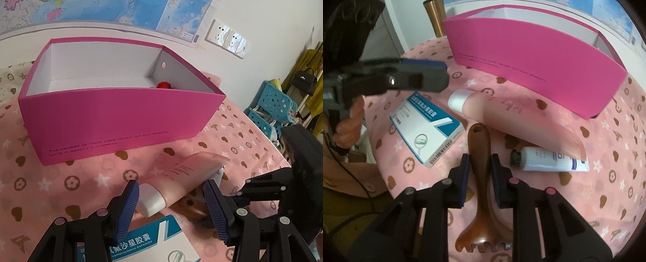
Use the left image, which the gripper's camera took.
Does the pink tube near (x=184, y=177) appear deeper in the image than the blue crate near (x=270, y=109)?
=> No.
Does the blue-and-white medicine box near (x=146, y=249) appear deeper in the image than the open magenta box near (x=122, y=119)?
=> No.
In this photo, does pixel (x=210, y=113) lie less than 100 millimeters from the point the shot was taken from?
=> No.
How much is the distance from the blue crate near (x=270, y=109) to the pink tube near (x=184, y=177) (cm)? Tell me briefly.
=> Between the blue crate near (x=270, y=109) and the pink tube near (x=184, y=177), the distance is 86.9 centimeters.
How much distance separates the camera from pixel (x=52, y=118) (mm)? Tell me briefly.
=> The depth of pixel (x=52, y=118) is 121 millimeters.
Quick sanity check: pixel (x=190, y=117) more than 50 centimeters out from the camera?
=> No.
